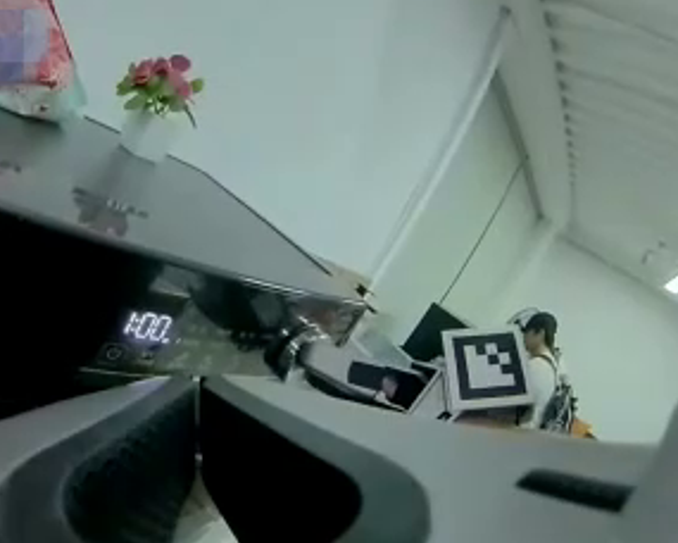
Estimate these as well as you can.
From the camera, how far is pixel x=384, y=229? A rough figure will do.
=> 191 centimetres.
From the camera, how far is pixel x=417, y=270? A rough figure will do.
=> 282 centimetres.
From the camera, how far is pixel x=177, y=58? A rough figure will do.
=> 40 centimetres.
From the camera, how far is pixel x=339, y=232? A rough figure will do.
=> 165 centimetres.
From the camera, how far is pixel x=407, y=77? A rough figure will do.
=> 146 centimetres.
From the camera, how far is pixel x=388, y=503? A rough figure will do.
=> 6 centimetres.
